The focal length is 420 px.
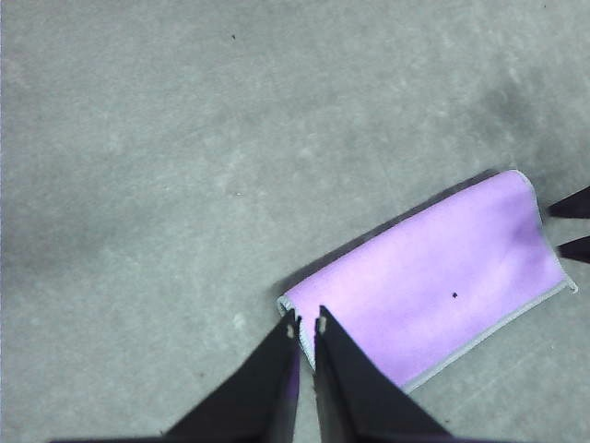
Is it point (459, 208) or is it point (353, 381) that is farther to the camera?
point (459, 208)

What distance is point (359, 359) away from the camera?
9.4 cm

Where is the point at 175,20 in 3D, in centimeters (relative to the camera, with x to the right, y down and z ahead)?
(-10.5, -16.0, 33.7)

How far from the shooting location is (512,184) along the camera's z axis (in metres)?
0.38

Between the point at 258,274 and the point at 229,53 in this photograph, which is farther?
the point at 229,53

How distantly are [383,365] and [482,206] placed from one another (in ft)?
0.55

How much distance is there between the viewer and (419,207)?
14.74 inches

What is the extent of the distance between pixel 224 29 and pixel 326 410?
33.1 centimetres

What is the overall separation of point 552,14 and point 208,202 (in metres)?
0.44

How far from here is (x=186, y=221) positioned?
310 millimetres

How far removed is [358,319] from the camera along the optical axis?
313 mm

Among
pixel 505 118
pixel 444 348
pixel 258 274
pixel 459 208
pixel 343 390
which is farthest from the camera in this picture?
pixel 505 118

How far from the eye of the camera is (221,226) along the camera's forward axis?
31.7 cm

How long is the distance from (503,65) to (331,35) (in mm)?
191

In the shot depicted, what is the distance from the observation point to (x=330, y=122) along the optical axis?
0.36 metres

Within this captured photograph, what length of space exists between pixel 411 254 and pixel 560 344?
0.603ft

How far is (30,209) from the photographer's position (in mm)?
281

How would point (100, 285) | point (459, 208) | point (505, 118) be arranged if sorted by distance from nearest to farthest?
point (100, 285) < point (459, 208) < point (505, 118)

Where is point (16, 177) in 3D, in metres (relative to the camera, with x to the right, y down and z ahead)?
(-0.195, -0.029, 0.282)

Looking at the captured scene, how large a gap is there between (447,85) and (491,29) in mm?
95

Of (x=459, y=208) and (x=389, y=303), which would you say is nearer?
(x=389, y=303)

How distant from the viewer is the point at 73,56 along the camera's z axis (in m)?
0.31

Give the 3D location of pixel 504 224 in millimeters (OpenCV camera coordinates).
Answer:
(179, 4, 382)
